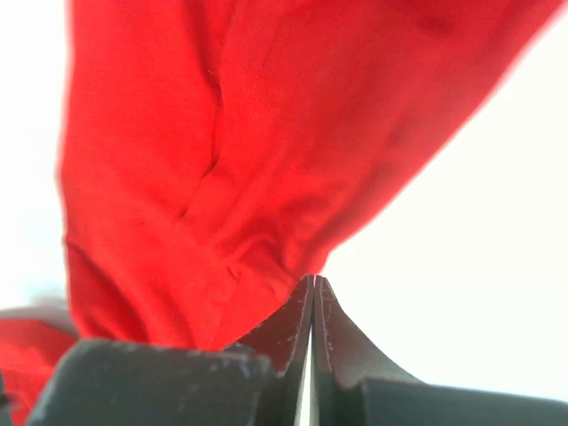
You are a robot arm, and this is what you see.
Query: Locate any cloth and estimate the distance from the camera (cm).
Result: (222,142), 20.9 cm
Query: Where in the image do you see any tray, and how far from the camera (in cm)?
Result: I don't see any tray in this image.
